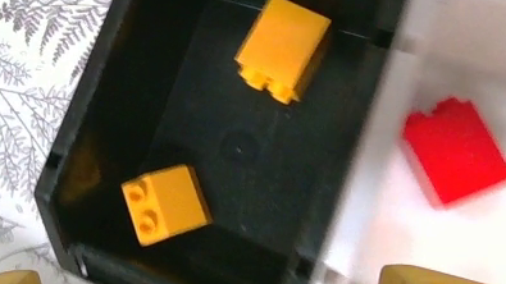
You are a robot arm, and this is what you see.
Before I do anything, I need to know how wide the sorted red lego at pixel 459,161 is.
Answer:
0.034 m
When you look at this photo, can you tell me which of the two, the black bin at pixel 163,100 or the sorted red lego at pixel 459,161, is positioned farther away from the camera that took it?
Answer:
The black bin
